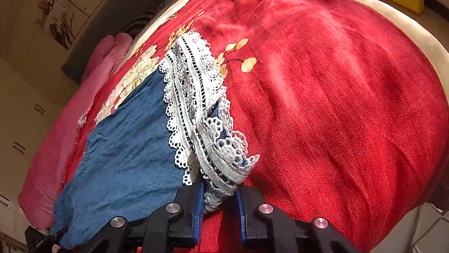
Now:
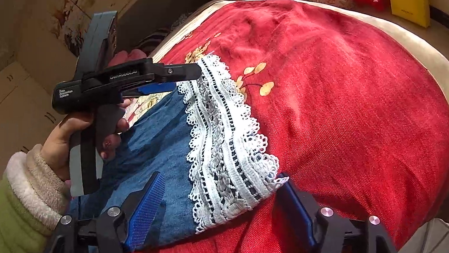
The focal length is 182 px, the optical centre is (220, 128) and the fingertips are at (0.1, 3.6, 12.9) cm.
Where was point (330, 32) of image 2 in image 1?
[316, 8]
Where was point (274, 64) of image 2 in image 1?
[256, 40]
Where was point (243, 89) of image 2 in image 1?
[224, 65]
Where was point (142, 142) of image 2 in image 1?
[125, 125]
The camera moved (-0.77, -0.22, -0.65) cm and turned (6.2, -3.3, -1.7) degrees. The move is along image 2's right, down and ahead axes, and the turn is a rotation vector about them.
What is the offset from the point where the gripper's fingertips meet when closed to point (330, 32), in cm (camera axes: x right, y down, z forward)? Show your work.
In image 1: (316, 8)
Lens distortion: too large to triangulate
Depth: about 14.4 cm
Right of the camera: about 11.4 cm
Down from the camera: about -9.9 cm
From the fingertips = (right, down, depth) - fingertips = (11.4, -9.9, 14.4) - (0.1, 3.6, 12.9) = (11.3, -13.5, 1.5) cm
Would the fingertips close on that exact spot? no
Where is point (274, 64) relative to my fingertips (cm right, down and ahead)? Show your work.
In image 1: (256, 40)
Lens distortion: too large to triangulate
Depth: about 17.0 cm
Right of the camera: about 5.5 cm
Down from the camera: about -6.4 cm
From the fingertips = (right, down, depth) - fingertips = (5.5, -6.4, 17.0) - (0.1, 3.6, 12.9) = (5.4, -10.0, 4.1) cm
Would the fingertips close on that exact spot? no
